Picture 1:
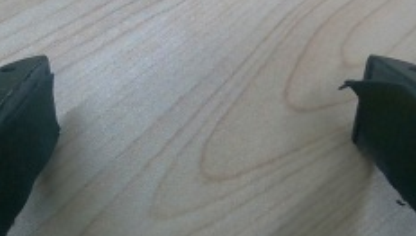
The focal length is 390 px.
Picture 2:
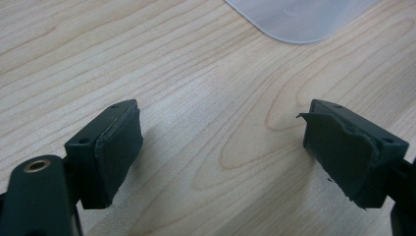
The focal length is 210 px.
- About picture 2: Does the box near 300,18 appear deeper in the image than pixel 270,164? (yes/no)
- Yes
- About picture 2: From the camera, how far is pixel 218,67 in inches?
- 4.7 inches
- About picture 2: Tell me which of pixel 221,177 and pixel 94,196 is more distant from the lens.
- Pixel 221,177
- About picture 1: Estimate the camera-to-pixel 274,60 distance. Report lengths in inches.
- 4.4 inches
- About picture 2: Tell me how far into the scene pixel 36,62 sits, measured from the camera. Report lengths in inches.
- 4.8 inches
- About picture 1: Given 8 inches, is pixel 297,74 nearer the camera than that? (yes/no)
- Yes
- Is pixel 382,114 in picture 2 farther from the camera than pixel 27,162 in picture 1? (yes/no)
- Yes
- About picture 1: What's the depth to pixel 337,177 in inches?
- 4.0 inches
